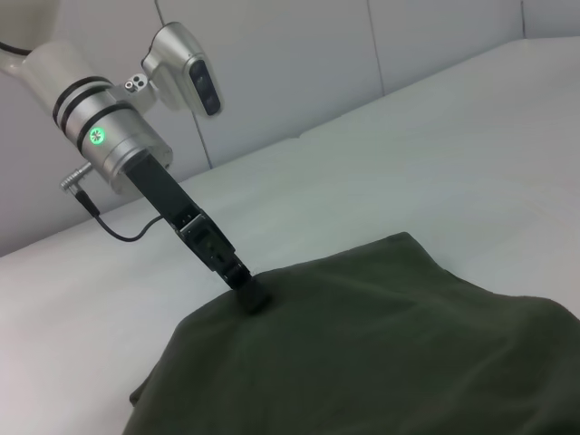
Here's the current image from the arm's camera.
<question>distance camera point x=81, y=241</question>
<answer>751 mm</answer>
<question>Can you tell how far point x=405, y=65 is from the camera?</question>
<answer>1081 mm</answer>
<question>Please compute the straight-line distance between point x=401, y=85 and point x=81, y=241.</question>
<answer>673 mm</answer>
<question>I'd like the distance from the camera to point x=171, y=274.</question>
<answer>581 mm</answer>
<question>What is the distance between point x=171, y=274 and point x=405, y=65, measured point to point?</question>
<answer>707 mm</answer>
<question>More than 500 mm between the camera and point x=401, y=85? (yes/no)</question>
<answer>Yes</answer>
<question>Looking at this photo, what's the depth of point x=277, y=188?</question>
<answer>742 mm</answer>
